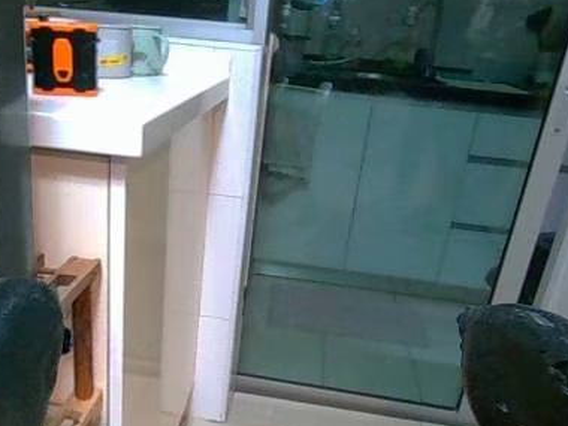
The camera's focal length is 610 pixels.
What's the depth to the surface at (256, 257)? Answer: Close to 135.8 cm.
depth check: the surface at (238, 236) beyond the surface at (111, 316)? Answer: Yes
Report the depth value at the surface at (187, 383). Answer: Approximately 119.8 cm.
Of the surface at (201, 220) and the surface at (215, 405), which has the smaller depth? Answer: The surface at (201, 220) sits closer.
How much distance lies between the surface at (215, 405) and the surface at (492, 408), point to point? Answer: I'd say 128.2 cm.
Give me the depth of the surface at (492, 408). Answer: Somewhere near 9.2 cm.
